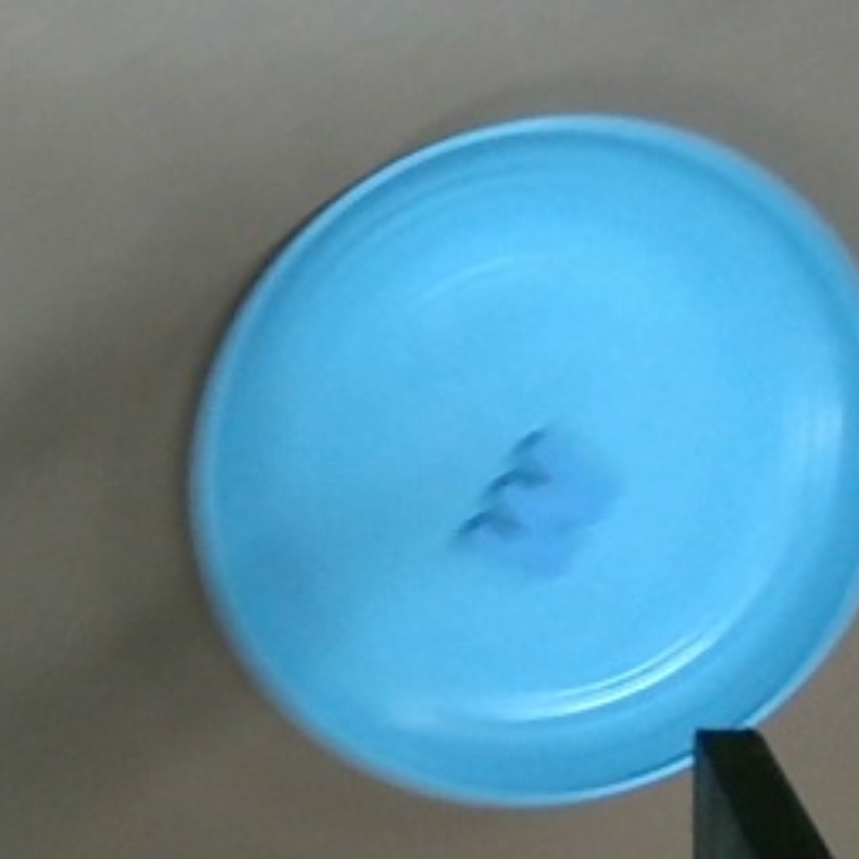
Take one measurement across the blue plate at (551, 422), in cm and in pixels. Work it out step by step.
True span ~ 19.9 cm
Edges: (237, 642), (856, 275)
Span in the image = sqrt((856 - 237)**2 + (642 - 275)**2) = 720 px
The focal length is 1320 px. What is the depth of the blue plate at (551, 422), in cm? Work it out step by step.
Distance from the camera = focal length * true span / span in the image = 1320 * 19.9 / 720 = 36.5 cm
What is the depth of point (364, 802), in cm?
40.0
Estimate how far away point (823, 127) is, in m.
0.385
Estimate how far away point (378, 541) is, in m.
0.382
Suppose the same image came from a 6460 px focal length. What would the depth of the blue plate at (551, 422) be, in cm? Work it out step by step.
Distance from the camera = focal length * true span / span in the image = 6460 * 19.9 / 720 = 178.5 cm
